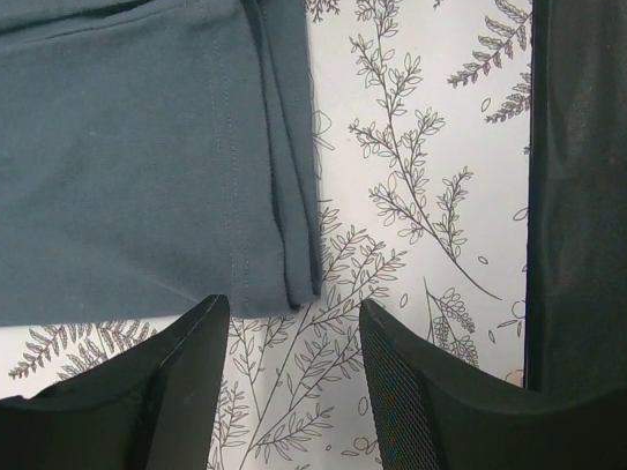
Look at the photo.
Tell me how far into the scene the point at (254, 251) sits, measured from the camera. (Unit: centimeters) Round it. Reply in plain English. Judging by eye, the point at (254, 251) is 18 cm from the camera.
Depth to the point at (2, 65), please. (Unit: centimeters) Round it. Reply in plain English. The z-distance from the camera to the point at (2, 65) is 19 cm.
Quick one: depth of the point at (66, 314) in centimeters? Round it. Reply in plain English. Relative to the camera, the point at (66, 314) sits at a depth of 20 cm.
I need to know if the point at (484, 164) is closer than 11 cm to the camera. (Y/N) N
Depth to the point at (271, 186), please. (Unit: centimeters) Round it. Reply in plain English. The point at (271, 186) lies at roughly 18 cm from the camera.
